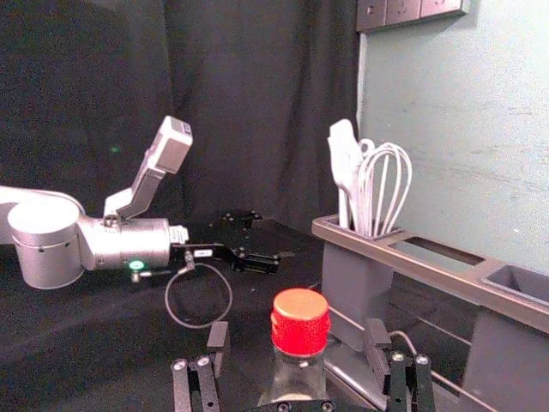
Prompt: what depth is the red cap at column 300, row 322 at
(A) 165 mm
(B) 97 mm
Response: A

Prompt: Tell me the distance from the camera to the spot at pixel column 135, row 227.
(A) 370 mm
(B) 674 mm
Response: A

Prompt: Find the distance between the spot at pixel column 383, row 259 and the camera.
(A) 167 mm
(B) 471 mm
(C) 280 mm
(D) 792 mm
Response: C

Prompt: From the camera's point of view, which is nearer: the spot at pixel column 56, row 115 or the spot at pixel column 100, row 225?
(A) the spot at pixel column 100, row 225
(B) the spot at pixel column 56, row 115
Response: A

